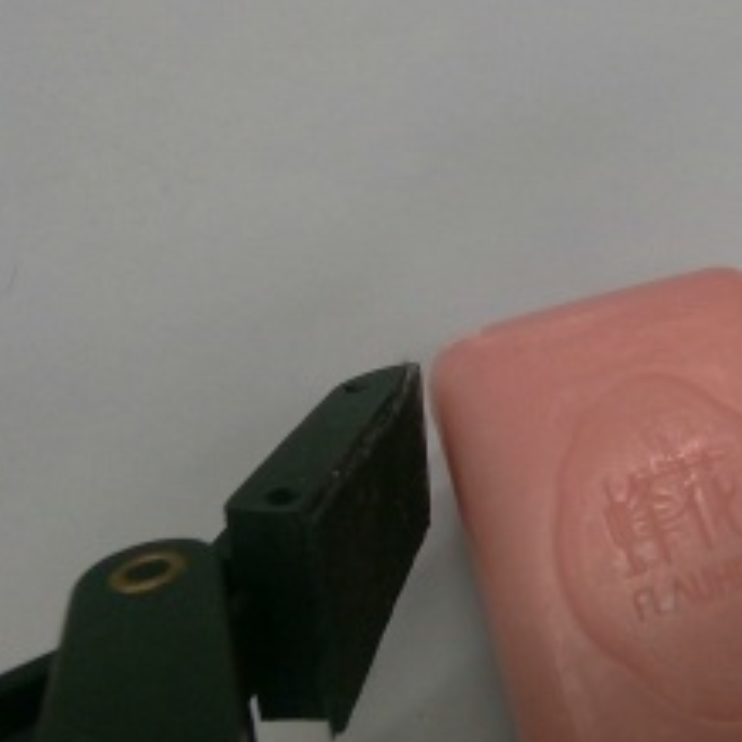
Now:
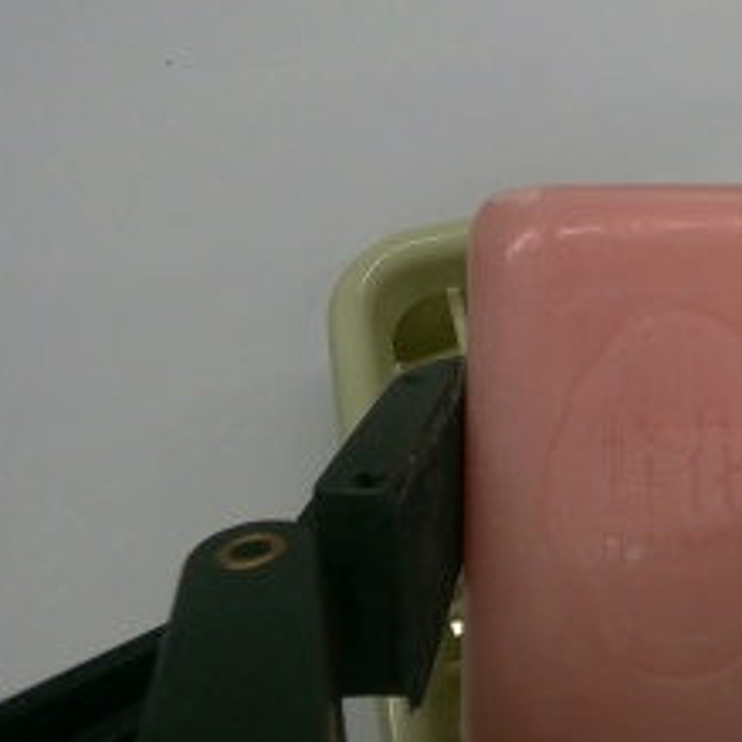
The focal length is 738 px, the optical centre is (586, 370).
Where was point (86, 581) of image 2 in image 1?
out of view
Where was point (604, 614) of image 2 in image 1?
moved
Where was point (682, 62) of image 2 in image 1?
out of view
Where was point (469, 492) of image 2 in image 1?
moved
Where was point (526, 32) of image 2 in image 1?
out of view
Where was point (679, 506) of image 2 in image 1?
moved
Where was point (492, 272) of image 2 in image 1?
moved
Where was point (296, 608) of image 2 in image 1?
on the gripper
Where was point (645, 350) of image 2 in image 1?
moved
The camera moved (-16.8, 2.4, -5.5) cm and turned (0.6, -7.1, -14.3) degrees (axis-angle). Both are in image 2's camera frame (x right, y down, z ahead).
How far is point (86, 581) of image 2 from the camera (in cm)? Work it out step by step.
Same point in image 1: out of view, so can't triangulate
Depth by eye ≈ 14.7 cm
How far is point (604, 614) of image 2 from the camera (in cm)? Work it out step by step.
Same point in image 1: it moved, so can't triangulate
Depth by eye ≈ 7.8 cm
